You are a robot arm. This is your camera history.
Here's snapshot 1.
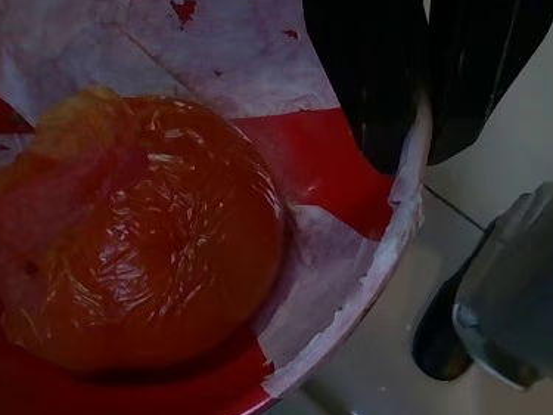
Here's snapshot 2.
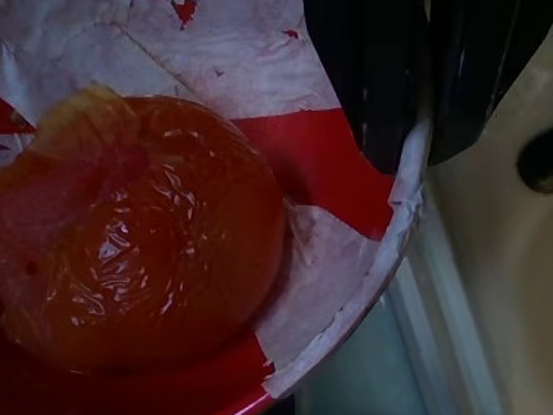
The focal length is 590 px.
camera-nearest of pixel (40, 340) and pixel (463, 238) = pixel (40, 340)
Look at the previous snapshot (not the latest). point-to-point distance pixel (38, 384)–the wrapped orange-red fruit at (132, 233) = 4.1cm
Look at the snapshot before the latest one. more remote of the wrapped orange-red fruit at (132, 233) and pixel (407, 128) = the wrapped orange-red fruit at (132, 233)
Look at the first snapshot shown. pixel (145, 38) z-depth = 16.8cm
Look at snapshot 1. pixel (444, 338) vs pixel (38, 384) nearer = pixel (38, 384)
